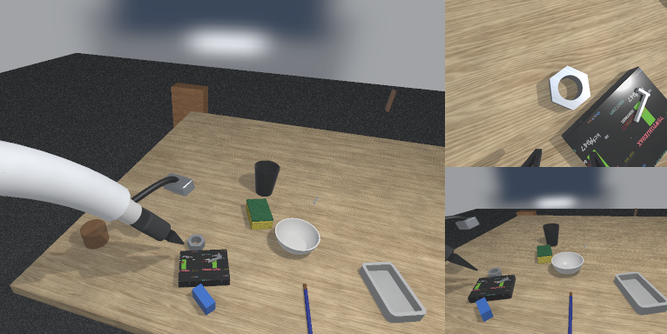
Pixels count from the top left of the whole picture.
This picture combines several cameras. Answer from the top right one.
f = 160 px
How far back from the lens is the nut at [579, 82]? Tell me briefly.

About 16.1cm from the camera.

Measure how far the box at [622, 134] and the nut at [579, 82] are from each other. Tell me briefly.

Somewhere around 6.6cm.

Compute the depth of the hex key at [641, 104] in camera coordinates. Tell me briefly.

Estimated at 15.4cm.

